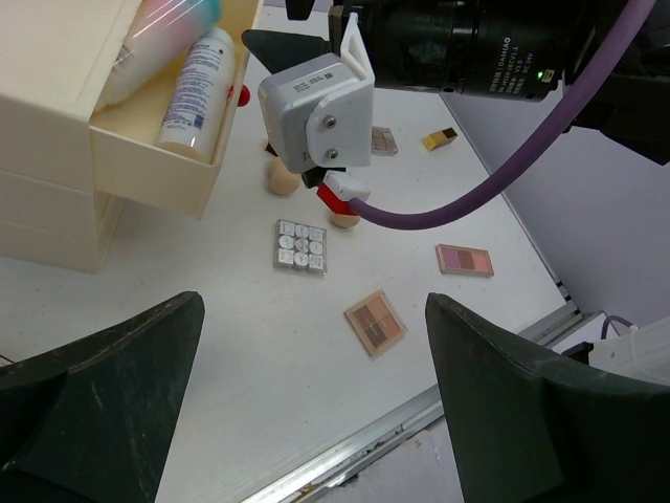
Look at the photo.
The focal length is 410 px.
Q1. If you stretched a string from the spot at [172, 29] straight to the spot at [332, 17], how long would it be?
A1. 171 mm

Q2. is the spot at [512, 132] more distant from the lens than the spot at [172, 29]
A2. Yes

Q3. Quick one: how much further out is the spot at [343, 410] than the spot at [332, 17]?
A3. 284 mm

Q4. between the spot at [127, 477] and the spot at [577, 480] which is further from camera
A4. The spot at [127, 477]

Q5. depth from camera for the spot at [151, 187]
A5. 288 mm

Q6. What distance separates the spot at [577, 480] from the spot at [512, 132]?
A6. 870 mm

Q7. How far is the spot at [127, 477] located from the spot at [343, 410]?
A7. 411 mm

